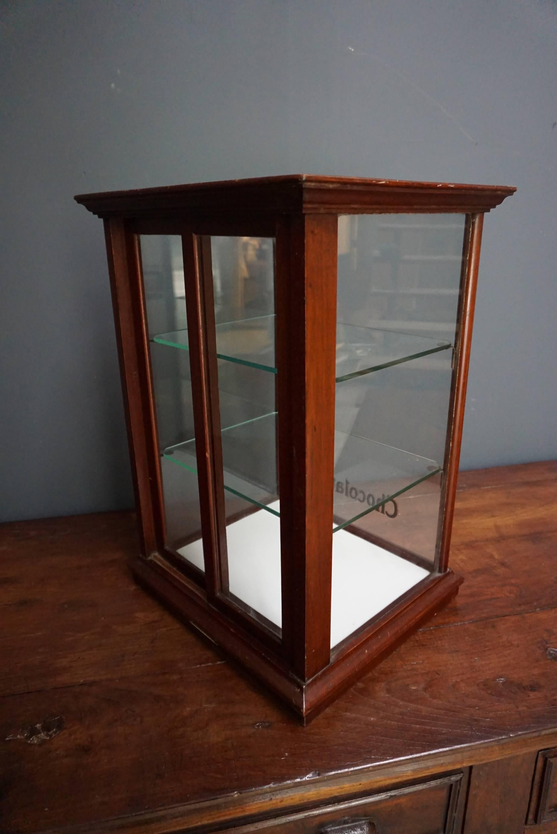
Q: What is the true length of the glass side panel at x=391, y=408, not its size in pixels?
A: 50.7 cm.
Q: i need the depth for the glass side panel at x=391, y=408
A: 96.0 cm.
